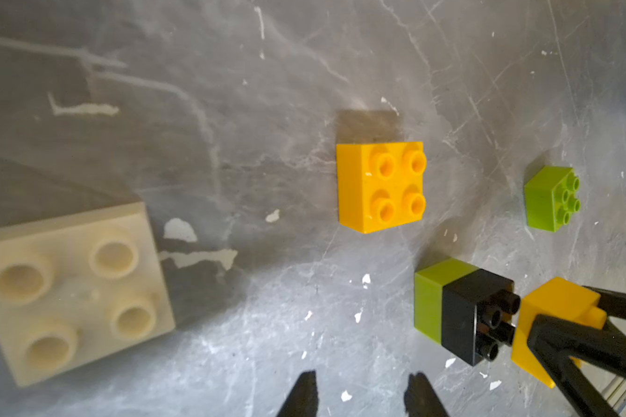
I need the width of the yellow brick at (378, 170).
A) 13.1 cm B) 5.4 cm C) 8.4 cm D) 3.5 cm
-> D) 3.5 cm
